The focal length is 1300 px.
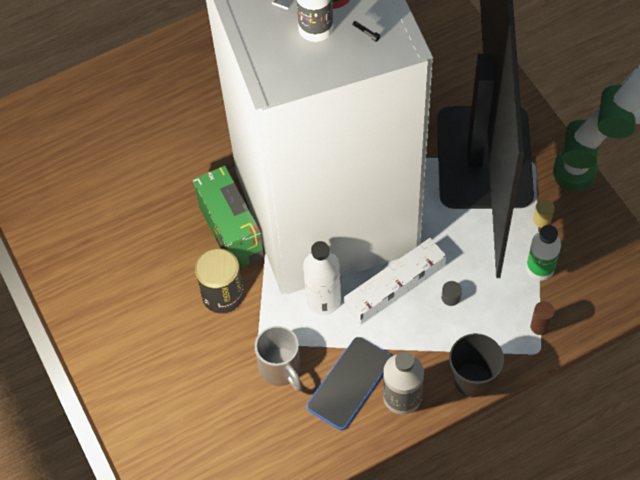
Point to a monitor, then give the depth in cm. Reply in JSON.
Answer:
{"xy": [502, 128], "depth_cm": 203.2}

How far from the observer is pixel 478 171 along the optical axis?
7.797 ft

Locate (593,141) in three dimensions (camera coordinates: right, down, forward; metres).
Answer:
(0.469, -0.169, 2.235)

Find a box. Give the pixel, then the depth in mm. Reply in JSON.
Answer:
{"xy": [395, 281], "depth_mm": 2240}

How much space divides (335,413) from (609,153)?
1.282m

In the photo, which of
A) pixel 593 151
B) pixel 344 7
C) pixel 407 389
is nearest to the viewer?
pixel 344 7

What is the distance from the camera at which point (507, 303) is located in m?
2.257

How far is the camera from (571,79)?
3.244 meters

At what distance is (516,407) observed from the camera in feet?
9.288

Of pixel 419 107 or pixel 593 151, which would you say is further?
pixel 593 151

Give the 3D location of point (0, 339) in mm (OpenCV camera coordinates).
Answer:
(-725, 226, 2954)

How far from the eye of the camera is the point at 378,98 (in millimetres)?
1853

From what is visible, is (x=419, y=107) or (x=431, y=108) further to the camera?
(x=431, y=108)

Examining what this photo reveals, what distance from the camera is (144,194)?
2391mm

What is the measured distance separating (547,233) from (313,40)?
22.95 inches

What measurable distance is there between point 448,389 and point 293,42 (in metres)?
0.681

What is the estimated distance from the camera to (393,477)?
2.765 metres

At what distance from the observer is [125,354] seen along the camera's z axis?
7.338 feet

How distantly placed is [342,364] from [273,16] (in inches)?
25.18
